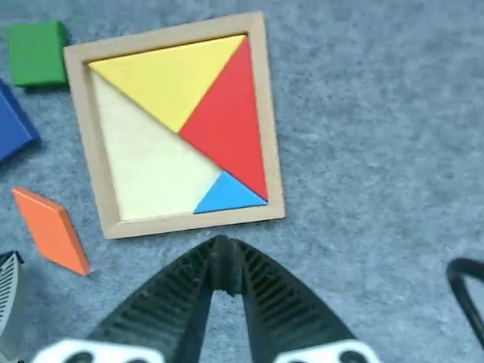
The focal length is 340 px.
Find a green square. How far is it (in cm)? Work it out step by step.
Pixel: (35, 51)
Endpoints: (35, 23), (40, 87)
Apparent size = sqrt((40 - 35)^2 + (87 - 23)^2) = 64 px
Actual size ≈ 3.9 cm
Distance = focal length * actual size / apparent size = 340 * 3.9 / 64 = 20.7 cm
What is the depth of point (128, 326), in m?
0.08
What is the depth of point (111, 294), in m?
0.25
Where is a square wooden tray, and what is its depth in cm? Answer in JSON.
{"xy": [162, 38], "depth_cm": 20.5}
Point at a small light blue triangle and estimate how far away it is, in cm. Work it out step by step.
Pixel: (228, 195)
Endpoints: (225, 171), (230, 209)
Apparent size = sqrt((230 - 225)^2 + (209 - 171)^2) = 38 px
Actual size ≈ 2.4 cm
Distance = focal length * actual size / apparent size = 340 * 2.4 / 38 = 21.5 cm
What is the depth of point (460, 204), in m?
0.21
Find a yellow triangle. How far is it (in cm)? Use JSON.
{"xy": [167, 75], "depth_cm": 20.7}
